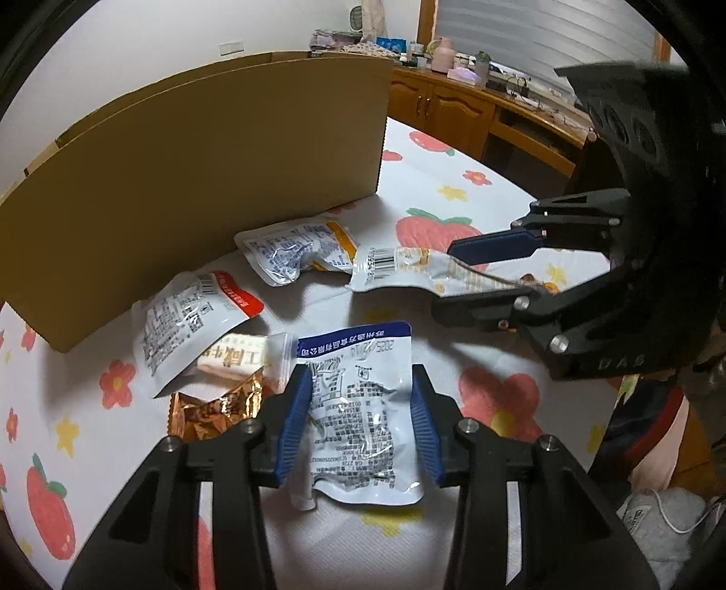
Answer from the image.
Out of the red-edged packet located at (x=191, y=318) and the copper foil wrapper located at (x=213, y=409), the one further from the camera is the red-edged packet.
The flowered tablecloth located at (x=454, y=191) appears at a camera distance of 26.7 cm.
In the depth comparison of the orange-edged packet located at (x=295, y=254) and the small cream bar located at (x=236, y=359), the closer one is the small cream bar.
Along the depth axis, the point at (x=517, y=215) lies beyond the point at (x=470, y=321) by 12.9 cm.
The 3D distance between the red-edged packet located at (x=191, y=318) and the flowered tablecloth located at (x=454, y=191) comes to 26.6 cm.
From the viewpoint of this photo, the pouch located at (x=399, y=272) is 15.4 cm away.
